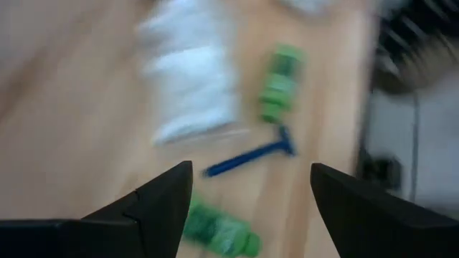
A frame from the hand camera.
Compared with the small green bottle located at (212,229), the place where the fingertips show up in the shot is higher.
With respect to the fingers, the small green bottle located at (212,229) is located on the left.
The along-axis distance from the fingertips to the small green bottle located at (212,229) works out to 6 centimeters.
